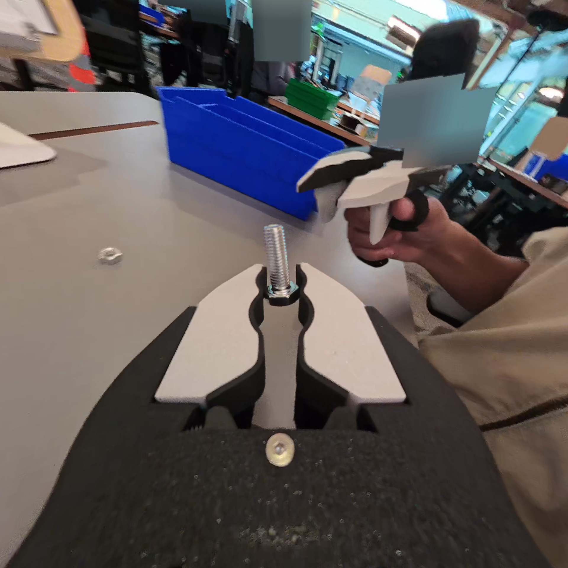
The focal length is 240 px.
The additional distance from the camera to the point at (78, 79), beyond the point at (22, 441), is 1.17 m.
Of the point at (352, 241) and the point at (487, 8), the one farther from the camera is the point at (487, 8).
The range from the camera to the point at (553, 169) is 1.75 m.
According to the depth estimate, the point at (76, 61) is 1.24 m from the camera.
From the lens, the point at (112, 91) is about 2.35 m away.
